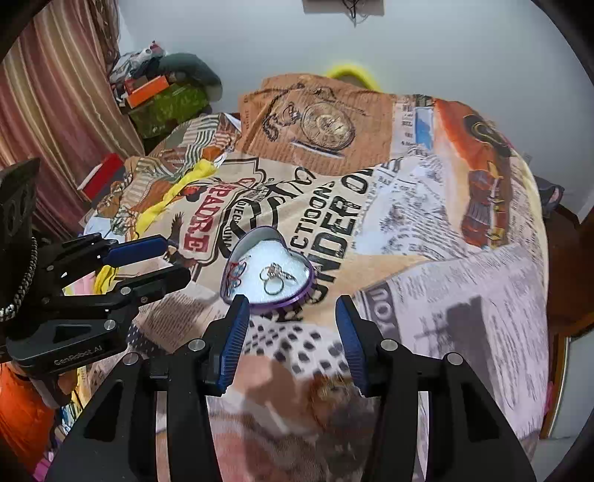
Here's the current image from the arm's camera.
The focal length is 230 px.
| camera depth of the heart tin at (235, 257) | 0.263 meters |
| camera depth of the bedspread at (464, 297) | 0.184 meters |
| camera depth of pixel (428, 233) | 0.245 meters |
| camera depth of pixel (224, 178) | 0.475 meters |
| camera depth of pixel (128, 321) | 0.096 meters |
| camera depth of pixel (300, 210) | 0.308 meters |
